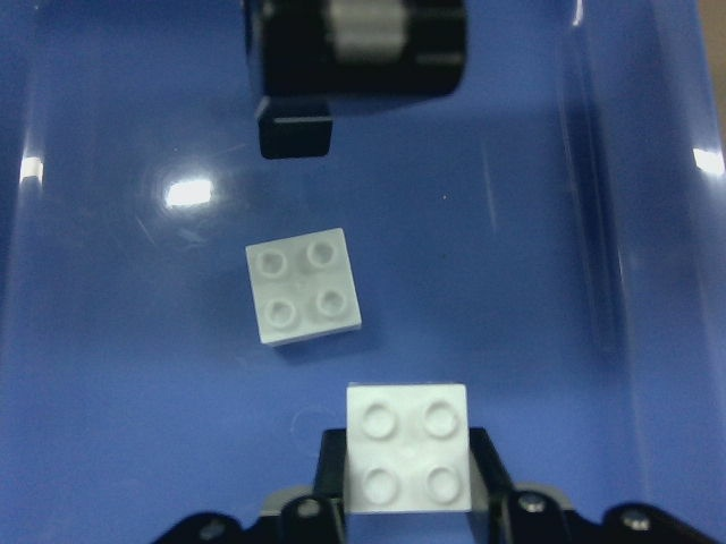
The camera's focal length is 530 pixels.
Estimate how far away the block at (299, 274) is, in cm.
17.1
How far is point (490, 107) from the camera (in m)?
0.200
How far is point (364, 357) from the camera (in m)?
0.182
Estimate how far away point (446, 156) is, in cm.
19.6
